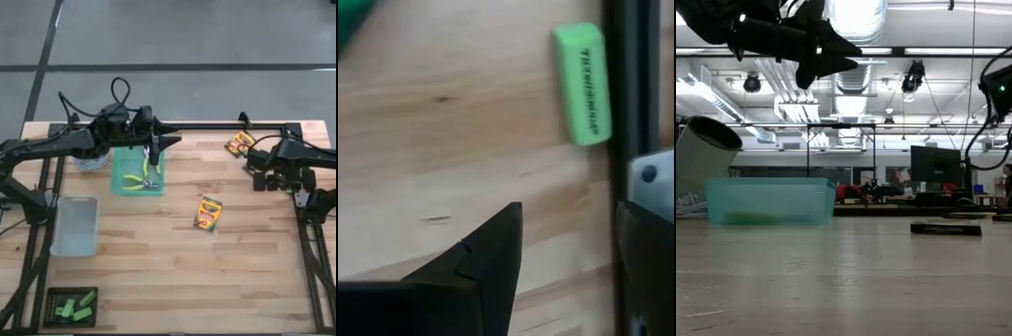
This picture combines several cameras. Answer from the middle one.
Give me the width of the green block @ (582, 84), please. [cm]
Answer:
2.4
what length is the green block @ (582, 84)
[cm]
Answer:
6.0
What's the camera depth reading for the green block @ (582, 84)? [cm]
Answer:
15.0
